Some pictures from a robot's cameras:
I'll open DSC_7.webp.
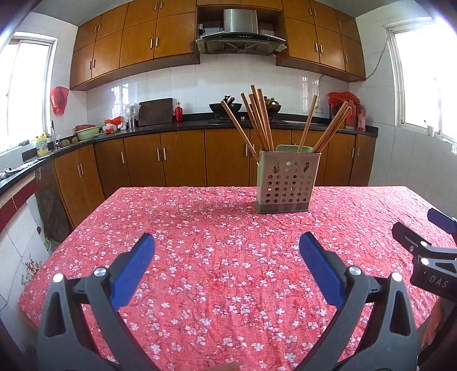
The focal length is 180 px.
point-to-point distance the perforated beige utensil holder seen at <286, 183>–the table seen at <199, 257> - 9.2 inches
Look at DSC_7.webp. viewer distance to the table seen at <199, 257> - 10.6 inches
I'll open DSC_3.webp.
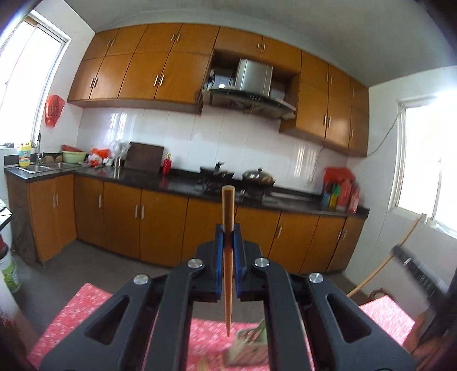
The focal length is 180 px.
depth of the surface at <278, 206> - 56.6 inches
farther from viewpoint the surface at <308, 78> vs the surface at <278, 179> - the surface at <278, 179>
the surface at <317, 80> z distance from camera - 57.6 inches
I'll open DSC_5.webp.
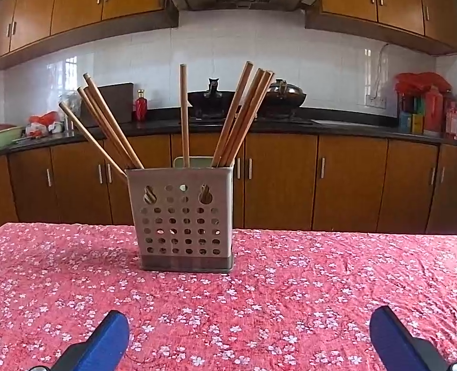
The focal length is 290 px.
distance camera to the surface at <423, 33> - 56.8 inches
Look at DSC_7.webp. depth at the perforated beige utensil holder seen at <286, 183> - 14.3 inches
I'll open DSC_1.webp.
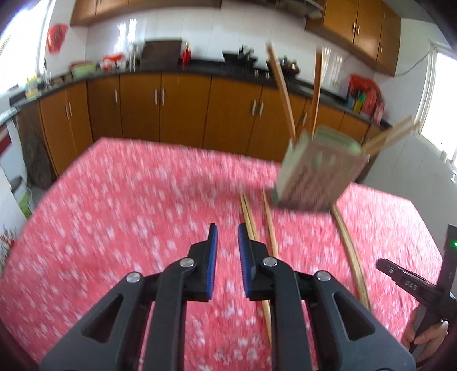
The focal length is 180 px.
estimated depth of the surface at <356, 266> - 8.6 inches
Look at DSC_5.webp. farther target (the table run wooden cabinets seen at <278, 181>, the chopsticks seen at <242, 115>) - the table run wooden cabinets
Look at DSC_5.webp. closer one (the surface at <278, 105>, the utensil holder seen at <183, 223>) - the utensil holder seen at <183, 223>
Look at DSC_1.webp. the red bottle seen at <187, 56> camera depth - 52.7 inches
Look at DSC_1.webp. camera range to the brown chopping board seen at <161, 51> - 50.7 inches
